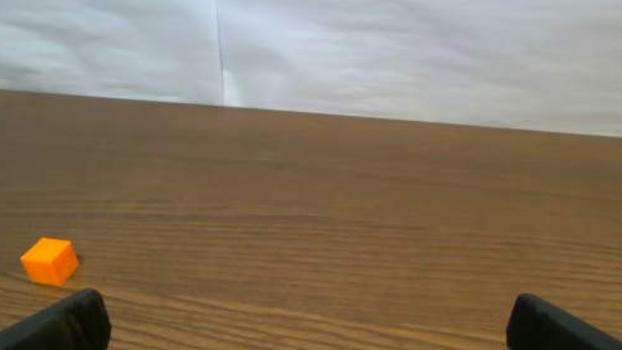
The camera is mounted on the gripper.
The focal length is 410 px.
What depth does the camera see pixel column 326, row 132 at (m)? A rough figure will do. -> 0.58 metres
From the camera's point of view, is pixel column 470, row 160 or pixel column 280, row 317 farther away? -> pixel column 470, row 160
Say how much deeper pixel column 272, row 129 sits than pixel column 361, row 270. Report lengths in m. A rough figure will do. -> 0.24 metres
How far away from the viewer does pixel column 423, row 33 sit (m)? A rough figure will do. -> 0.56 metres
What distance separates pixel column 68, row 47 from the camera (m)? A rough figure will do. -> 0.65 metres
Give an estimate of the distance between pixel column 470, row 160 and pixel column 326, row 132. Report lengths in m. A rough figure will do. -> 0.19 metres
